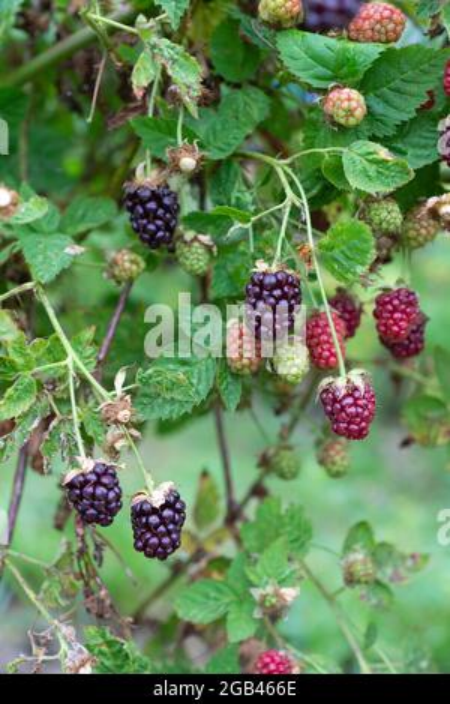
<question>Along the viewing direction, how far away is the red unripe berry located at (x=324, y=339), in centimetres?</question>
<answer>approx. 67.4 cm</answer>
<question>If you stretched a string from the green leaf located at (x=326, y=57) straight to the berry stem located at (x=318, y=270), how long would it be, in centimetres?</question>
<answer>approx. 8.5 cm</answer>
<question>What's the camera's distance to the green leaf located at (x=326, y=57), in centimetres?</question>
<answer>approx. 67.0 cm</answer>
